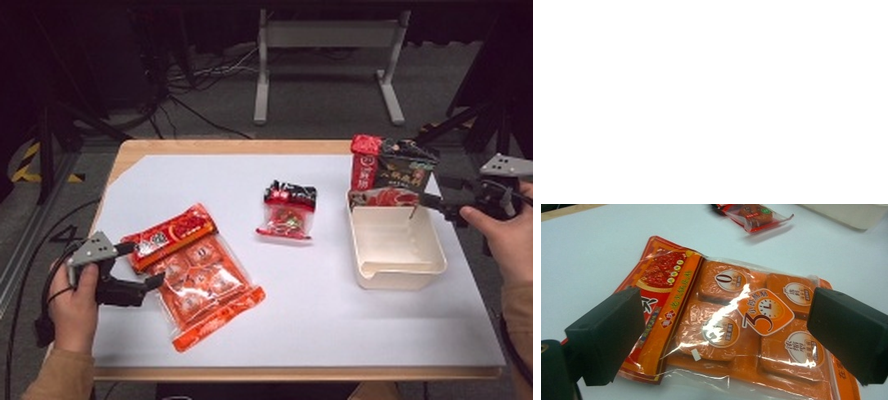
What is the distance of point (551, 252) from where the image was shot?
24.8 centimetres

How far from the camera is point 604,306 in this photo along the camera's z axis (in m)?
0.073

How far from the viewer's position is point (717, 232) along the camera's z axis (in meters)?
0.306

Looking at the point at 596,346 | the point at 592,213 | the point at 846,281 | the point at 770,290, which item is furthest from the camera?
the point at 592,213

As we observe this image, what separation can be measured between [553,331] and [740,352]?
18.8 centimetres

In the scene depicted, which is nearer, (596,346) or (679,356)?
(596,346)

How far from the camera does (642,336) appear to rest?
171mm

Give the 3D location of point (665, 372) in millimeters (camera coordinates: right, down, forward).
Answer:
(-42, 61, 154)

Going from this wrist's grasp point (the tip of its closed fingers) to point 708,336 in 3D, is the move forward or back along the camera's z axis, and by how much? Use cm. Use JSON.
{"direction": "forward", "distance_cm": 5.7}

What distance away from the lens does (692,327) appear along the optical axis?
0.563ft

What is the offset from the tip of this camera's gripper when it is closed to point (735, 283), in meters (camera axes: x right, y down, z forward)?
(0.019, -0.017, 0.098)

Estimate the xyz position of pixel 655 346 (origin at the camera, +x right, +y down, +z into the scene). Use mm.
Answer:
(-54, 41, 162)

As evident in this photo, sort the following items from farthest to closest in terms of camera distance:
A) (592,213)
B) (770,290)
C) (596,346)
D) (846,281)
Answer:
(592,213) → (846,281) → (770,290) → (596,346)

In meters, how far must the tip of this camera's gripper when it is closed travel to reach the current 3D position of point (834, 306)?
0.057

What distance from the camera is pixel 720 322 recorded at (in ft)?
0.573

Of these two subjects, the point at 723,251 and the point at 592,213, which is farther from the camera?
the point at 592,213

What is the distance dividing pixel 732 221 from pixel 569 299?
0.283 metres

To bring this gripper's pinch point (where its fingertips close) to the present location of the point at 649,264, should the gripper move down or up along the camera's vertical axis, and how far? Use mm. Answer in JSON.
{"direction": "up", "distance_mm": 45}

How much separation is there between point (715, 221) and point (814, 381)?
0.294 metres

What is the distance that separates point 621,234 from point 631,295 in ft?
0.835

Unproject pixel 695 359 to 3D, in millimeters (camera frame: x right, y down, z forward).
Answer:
(-17, 50, 155)

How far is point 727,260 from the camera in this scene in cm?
25.5

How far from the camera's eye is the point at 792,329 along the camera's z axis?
0.566ft

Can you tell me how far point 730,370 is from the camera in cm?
15.8

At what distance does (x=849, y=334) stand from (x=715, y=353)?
0.350ft

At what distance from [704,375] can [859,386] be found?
149mm

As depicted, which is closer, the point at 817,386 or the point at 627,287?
the point at 817,386
